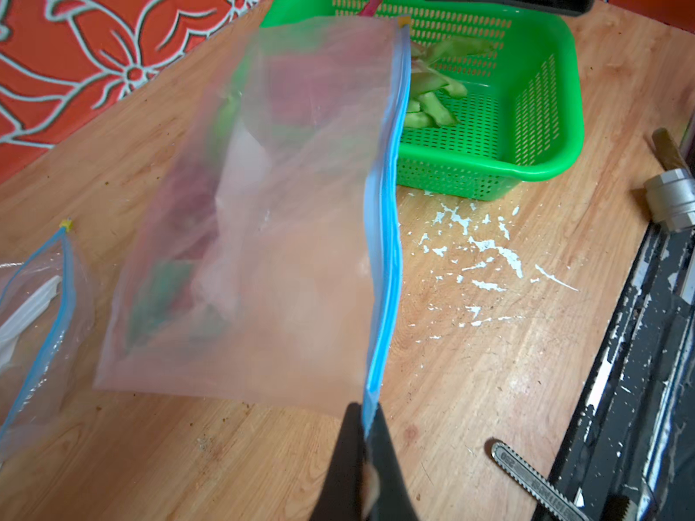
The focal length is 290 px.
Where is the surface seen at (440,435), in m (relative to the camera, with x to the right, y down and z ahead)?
(0.089, 0.155, 0.277)

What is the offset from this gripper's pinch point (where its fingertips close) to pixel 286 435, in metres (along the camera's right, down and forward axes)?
(-0.062, 0.107, 0.188)

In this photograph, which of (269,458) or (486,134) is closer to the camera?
(269,458)

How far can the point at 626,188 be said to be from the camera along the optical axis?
0.360 meters

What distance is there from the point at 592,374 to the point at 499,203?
0.655 feet

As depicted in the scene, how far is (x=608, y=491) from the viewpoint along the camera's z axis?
25.4 centimetres

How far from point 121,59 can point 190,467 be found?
52.8 cm

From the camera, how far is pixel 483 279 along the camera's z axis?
1.077 ft

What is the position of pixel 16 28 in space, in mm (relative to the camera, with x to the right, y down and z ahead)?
(-392, -259, 358)

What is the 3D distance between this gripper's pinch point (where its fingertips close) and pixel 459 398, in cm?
23.2

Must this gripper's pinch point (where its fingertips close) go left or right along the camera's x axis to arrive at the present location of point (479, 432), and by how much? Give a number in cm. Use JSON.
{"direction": "right", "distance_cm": 12.1}

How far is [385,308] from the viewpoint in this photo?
10.7cm

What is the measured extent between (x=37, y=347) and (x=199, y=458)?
21.5 cm

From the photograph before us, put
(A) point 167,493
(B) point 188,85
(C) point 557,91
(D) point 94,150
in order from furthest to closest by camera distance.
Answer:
(B) point 188,85
(D) point 94,150
(C) point 557,91
(A) point 167,493

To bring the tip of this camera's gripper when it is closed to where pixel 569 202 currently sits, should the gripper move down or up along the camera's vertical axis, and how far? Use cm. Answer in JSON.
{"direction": "up", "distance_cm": 11.7}

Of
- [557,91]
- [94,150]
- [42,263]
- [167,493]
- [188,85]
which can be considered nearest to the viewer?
[167,493]

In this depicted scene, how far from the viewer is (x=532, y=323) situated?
308 millimetres

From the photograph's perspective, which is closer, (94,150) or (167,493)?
(167,493)

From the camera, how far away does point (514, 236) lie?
34.5cm

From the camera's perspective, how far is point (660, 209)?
32.5cm

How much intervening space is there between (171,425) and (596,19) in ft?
2.773

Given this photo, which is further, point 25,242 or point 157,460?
point 25,242

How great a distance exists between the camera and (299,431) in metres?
0.285

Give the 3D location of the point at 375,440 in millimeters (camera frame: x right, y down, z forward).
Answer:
(7, 44, 77)

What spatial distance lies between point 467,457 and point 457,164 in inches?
10.15

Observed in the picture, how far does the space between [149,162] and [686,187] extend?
66.8 cm

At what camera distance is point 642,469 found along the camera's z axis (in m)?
0.257
